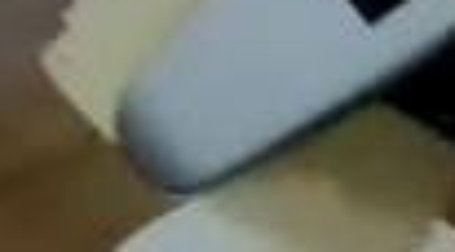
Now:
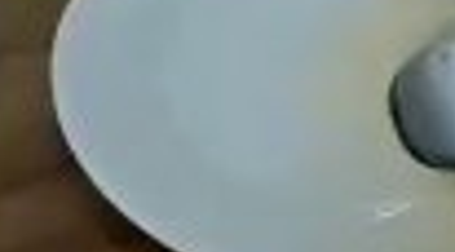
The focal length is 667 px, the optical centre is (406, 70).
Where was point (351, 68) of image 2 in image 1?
out of view
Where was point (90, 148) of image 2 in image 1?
out of view
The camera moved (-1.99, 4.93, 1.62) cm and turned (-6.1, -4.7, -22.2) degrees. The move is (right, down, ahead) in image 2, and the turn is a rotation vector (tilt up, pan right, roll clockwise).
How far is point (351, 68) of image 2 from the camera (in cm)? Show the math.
Match in image 1: out of view, so can't triangulate
Depth ≈ 14.4 cm
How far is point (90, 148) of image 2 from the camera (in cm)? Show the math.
Match in image 1: out of view, so can't triangulate
Depth ≈ 15.8 cm
